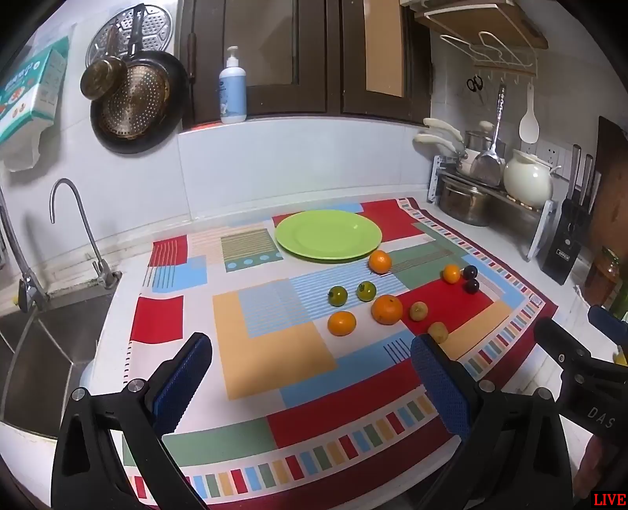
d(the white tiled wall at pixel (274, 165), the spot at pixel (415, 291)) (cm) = 39
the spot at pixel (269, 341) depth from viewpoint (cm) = 28
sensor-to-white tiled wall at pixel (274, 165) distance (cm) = 51
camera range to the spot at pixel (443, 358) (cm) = 8
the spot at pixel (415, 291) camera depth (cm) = 36
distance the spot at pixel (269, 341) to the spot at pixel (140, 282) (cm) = 30
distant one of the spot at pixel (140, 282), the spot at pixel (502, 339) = spot at pixel (140, 282)
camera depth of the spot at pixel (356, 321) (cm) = 31
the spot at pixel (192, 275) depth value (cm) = 39
